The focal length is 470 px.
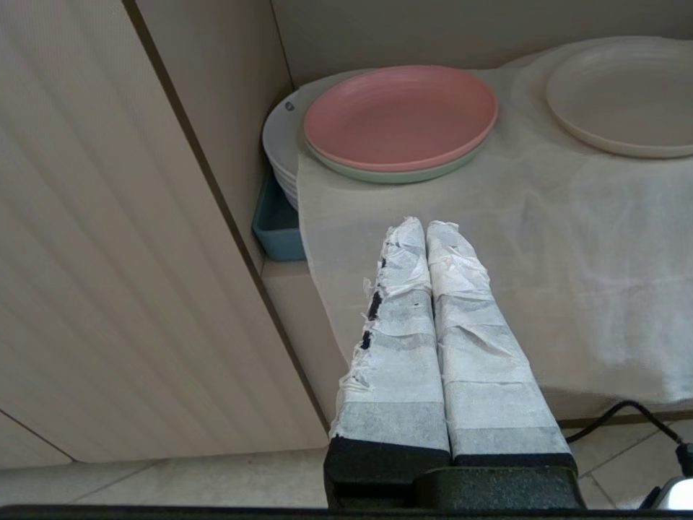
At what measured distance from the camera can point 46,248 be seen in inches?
16.53

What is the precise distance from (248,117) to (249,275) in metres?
0.17

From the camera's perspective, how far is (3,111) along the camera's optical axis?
32.9cm

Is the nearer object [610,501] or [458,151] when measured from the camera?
[458,151]

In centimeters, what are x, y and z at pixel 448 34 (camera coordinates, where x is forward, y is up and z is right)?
(61.5, 30.0, 13.6)

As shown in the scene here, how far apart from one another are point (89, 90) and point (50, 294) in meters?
0.23

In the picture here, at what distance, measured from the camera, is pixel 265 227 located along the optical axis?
0.46 metres

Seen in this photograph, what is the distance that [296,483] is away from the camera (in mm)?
739

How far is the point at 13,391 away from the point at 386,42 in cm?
64.7

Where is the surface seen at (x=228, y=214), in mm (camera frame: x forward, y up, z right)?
(393, 37, -96)

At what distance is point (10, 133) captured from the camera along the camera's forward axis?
34.1 cm

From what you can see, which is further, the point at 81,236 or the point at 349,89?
the point at 349,89

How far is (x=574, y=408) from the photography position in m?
0.62

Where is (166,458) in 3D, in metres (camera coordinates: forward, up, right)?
(0.792, -0.328, -0.295)

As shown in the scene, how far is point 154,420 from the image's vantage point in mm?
636

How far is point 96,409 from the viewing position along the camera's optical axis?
0.62 metres

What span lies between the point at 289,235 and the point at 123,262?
0.14 meters

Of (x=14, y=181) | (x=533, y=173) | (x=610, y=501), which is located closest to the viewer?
(x=14, y=181)

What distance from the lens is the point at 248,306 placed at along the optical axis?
46.2cm

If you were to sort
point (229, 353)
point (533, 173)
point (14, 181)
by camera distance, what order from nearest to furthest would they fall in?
point (14, 181), point (533, 173), point (229, 353)

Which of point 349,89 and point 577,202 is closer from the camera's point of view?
point 577,202

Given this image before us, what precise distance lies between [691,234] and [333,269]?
33.2 cm

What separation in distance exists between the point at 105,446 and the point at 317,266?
49.0 centimetres
